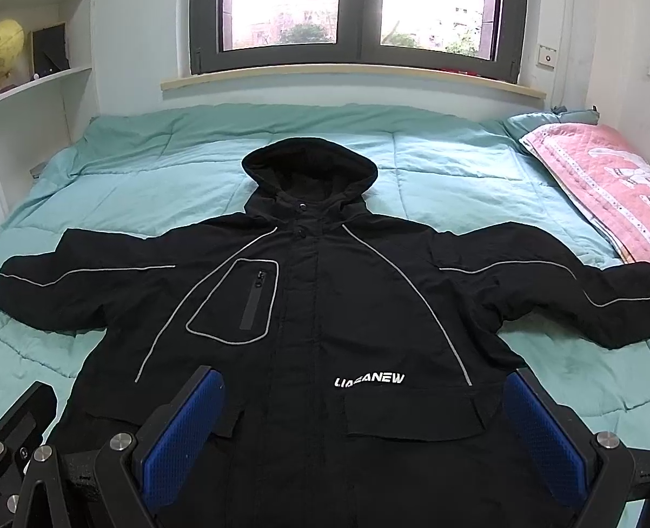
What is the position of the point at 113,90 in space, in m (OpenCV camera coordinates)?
(-0.864, -0.680, 0.994)

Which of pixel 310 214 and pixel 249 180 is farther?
pixel 249 180

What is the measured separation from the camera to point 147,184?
2.567 feet

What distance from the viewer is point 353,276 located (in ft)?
1.62

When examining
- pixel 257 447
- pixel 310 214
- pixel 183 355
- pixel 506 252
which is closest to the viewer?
pixel 257 447

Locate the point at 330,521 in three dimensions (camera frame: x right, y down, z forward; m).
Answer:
(-0.003, 0.214, 0.218)

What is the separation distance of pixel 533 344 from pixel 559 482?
383 millimetres

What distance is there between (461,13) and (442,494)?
1.42 meters

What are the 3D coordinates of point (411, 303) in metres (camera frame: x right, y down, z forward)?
(0.118, 0.054, 0.445)

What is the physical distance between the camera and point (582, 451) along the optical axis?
0.175ft

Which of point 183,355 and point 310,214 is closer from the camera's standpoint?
point 183,355

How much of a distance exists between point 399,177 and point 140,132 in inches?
36.60

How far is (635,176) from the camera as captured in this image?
54.0 centimetres

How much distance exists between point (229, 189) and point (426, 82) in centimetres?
75.4

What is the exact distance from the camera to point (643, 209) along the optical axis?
478 mm

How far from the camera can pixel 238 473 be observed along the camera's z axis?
0.838 feet

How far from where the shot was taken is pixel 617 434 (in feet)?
0.79

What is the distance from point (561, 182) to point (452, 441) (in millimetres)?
785

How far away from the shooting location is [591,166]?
0.64m

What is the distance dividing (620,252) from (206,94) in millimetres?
1312

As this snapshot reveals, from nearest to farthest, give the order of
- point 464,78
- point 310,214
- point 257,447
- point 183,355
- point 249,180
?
point 257,447, point 183,355, point 310,214, point 249,180, point 464,78

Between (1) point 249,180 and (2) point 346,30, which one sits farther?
(2) point 346,30

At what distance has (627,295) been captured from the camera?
0.39 meters
